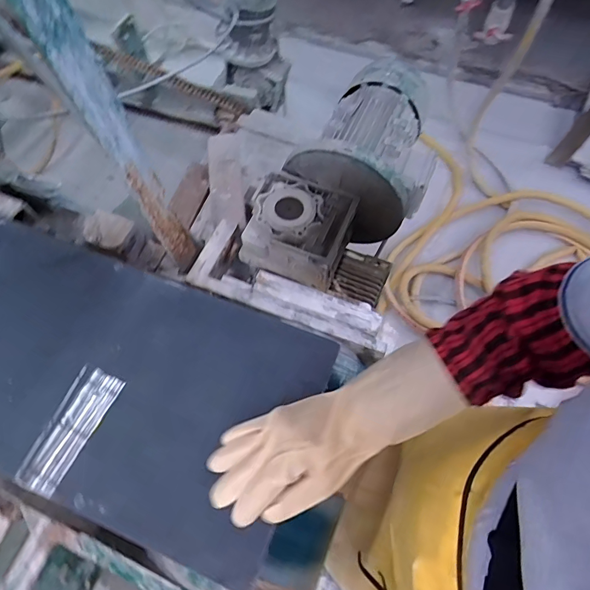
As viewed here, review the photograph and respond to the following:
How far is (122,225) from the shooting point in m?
0.73

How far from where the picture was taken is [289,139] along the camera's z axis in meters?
1.08

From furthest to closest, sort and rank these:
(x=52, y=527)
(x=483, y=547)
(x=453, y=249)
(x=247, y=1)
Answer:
(x=453, y=249)
(x=247, y=1)
(x=52, y=527)
(x=483, y=547)

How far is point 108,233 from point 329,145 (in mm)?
438

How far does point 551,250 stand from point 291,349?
4.541ft

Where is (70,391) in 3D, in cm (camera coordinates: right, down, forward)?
(-28.8, 12.4, 52.2)

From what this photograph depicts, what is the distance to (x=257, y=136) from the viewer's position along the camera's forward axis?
108.1 cm

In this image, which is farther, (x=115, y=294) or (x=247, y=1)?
(x=247, y=1)

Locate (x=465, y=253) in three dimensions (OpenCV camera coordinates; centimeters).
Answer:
(62.0, -15.0, 148.0)

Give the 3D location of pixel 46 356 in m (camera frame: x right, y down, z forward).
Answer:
(-0.330, 0.082, 0.541)

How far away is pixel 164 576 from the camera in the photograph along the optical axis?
48.5 centimetres

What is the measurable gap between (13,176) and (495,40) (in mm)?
1686

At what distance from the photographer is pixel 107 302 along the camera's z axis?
0.56 meters

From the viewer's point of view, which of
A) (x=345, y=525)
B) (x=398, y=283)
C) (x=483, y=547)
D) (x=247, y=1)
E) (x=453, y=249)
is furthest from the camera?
(x=453, y=249)

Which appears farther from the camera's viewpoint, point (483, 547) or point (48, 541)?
point (48, 541)

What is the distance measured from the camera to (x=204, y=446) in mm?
497

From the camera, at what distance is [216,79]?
55.06 inches

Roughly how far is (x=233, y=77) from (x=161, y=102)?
0.41 metres

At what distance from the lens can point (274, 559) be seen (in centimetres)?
46.3

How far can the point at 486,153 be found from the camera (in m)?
1.80

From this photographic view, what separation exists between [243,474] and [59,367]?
0.965ft

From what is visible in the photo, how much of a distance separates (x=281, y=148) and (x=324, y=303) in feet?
2.01
